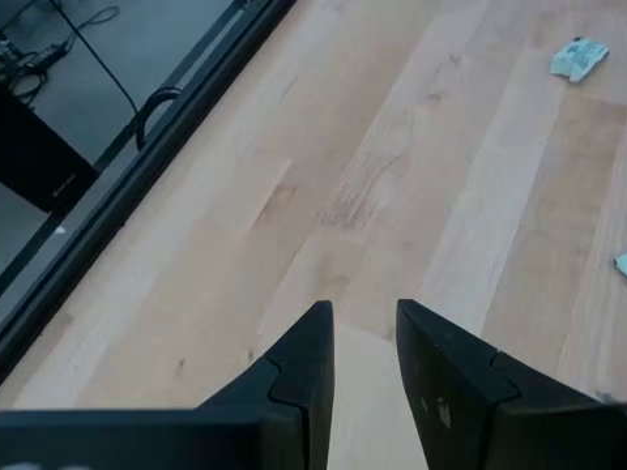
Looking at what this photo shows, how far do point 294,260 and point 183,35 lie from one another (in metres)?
2.203

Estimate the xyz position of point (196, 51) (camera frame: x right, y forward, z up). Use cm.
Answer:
(-56.8, 207.1, 89.3)

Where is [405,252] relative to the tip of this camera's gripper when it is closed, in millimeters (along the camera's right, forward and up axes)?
(55, 198, 7)

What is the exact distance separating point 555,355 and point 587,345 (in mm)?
20

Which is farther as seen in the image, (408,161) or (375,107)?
(375,107)

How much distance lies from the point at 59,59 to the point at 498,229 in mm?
2668

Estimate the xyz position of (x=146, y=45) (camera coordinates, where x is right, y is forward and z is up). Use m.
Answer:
(-0.854, 2.185, 0.975)

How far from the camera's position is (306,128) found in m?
0.387

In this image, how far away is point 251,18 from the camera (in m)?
0.461

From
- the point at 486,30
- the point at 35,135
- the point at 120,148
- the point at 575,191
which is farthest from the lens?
the point at 120,148

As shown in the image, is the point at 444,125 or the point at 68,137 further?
the point at 68,137

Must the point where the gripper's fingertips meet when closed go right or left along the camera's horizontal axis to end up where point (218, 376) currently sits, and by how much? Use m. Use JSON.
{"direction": "left", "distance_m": 0.077}

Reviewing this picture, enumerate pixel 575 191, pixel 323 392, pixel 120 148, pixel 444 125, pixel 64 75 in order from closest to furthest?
1. pixel 323 392
2. pixel 575 191
3. pixel 444 125
4. pixel 120 148
5. pixel 64 75

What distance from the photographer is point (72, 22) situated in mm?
2443

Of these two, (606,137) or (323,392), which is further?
(606,137)

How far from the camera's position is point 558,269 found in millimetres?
278

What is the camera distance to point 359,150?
1.186 feet

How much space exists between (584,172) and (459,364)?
305 mm

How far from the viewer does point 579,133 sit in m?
0.326

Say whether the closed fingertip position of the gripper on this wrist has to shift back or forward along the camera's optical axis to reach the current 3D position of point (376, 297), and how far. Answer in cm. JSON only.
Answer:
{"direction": "forward", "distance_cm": 18.6}

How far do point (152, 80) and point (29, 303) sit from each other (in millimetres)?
1946

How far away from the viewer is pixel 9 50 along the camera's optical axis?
7.698 ft

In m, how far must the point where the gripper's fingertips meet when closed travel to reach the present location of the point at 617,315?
0.232

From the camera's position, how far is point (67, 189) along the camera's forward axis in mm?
1664

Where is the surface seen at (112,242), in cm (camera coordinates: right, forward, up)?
(-17.3, 36.8, -0.6)

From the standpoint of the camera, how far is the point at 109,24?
2355 mm

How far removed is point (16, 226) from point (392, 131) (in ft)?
5.794
